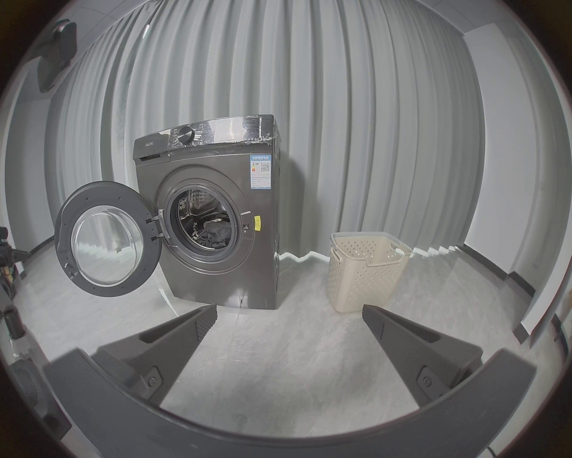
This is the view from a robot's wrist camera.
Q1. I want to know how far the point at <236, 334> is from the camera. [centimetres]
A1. 59.7 centimetres or so.

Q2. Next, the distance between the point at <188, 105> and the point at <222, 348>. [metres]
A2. About 1.403 metres.

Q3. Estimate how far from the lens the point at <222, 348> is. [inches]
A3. Looks like 20.6 inches.

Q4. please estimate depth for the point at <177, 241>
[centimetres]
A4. 58.9 centimetres, roughly.

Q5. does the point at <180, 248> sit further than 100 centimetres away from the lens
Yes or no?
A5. No

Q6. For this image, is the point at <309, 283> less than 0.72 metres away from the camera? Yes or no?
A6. No

